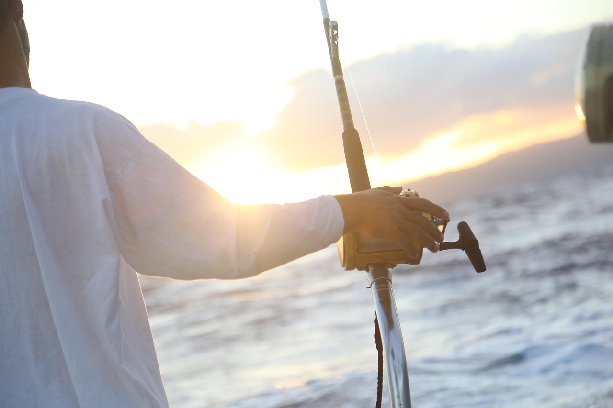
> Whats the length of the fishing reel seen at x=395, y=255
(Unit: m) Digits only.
0.22
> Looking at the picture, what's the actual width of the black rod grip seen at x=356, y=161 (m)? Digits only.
0.03
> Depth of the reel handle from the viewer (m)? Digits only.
1.50
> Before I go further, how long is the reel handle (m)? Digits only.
0.09
